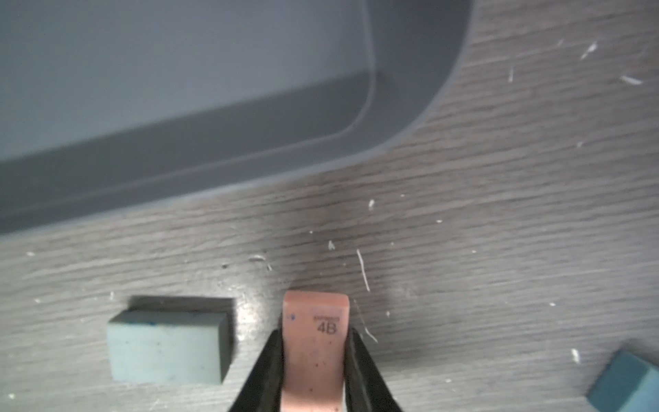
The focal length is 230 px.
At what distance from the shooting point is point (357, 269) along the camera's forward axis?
90 mm

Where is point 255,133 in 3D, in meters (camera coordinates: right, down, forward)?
(-0.022, -0.024, 0.082)

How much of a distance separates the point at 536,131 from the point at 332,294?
9.1cm

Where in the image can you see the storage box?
[428,99]

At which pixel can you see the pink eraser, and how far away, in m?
[313,343], 0.083 m

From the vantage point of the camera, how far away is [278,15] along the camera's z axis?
0.246ft

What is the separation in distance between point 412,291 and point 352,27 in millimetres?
91

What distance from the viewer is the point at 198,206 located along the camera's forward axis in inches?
3.51

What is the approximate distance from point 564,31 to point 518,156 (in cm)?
3.8

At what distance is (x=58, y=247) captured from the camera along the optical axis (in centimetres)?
9.4

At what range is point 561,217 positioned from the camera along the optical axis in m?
0.084

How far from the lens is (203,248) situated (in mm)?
92

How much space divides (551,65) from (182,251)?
0.147 m

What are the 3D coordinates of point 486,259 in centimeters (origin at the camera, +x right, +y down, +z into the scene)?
(6.4, 1.8, 8.8)

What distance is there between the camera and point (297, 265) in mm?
91

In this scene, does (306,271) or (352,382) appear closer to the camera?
(352,382)

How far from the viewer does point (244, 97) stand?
0.079 metres

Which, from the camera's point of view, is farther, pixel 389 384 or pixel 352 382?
pixel 389 384
